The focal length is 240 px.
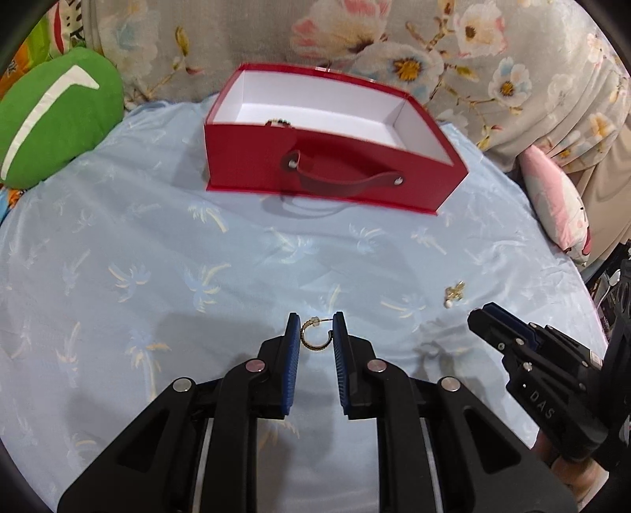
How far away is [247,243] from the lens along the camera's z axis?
8.99 inches

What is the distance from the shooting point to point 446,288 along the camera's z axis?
0.810 feet

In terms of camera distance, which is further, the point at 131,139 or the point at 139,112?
the point at 139,112

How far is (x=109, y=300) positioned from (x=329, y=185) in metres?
0.237

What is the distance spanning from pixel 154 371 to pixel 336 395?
13.8cm

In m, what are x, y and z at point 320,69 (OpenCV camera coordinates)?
(0.008, -0.333, 0.341)

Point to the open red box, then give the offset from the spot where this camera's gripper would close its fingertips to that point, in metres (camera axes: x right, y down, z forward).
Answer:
(323,158), offset (0.008, -0.139, 0.116)

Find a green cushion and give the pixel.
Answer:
[55,119]

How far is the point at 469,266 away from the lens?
282 millimetres

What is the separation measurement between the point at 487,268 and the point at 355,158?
0.244 metres

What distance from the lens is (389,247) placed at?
0.878 feet

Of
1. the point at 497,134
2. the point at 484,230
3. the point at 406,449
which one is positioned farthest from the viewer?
the point at 497,134

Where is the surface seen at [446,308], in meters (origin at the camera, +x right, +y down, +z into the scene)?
(0.140, 0.056, 0.229)

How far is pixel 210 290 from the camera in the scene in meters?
0.189

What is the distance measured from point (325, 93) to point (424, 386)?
18.64 inches

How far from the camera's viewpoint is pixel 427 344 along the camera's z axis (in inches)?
7.82

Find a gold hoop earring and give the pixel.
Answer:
(312, 335)

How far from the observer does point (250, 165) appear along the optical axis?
0.247 meters

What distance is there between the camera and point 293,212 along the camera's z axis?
0.269m

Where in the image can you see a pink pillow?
(556, 205)

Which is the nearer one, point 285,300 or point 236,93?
point 285,300
